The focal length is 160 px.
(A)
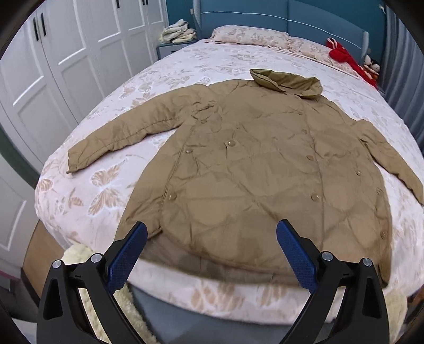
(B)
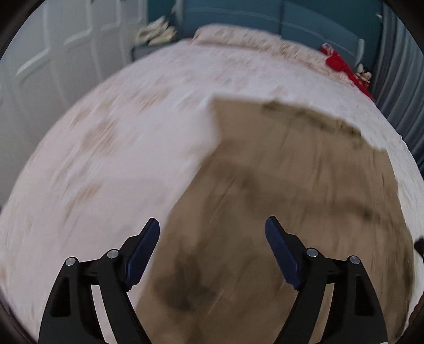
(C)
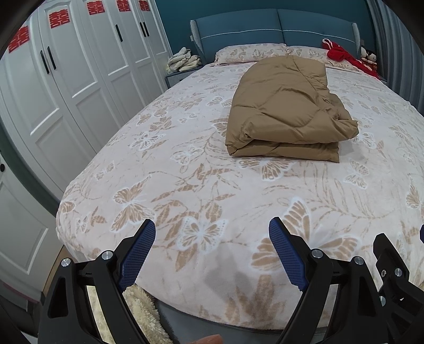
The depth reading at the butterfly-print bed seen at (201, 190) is 0.280 m.
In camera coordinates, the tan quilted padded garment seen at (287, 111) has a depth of 0.244 m.
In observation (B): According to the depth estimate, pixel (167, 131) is 0.278 m from the camera.
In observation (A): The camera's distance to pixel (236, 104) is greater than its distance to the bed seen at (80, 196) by 0.086 m.
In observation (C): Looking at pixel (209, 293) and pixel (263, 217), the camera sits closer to pixel (209, 293).
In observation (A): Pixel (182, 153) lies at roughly 0.269 m from the camera.
